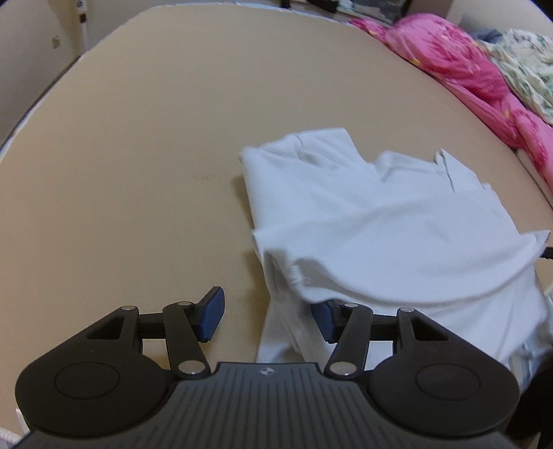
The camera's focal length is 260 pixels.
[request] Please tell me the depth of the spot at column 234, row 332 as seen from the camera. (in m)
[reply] It's 0.176 metres away.
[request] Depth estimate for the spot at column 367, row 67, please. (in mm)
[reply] About 597 millimetres from the camera.
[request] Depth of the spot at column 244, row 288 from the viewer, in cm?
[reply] It's roughly 19.8 centimetres from the lens.
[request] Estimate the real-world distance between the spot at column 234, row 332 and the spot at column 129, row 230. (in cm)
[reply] approx 12.7 centimetres
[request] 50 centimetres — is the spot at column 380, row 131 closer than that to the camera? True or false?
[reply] true
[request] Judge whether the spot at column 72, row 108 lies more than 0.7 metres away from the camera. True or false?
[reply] false
